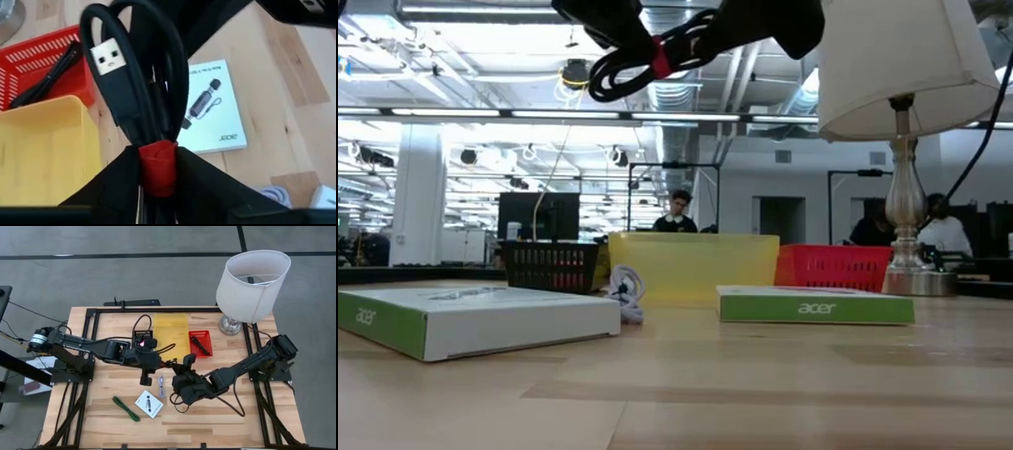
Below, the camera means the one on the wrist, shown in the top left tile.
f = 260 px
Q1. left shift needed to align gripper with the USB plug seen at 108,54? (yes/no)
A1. yes

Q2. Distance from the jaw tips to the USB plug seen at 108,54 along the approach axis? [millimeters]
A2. 6

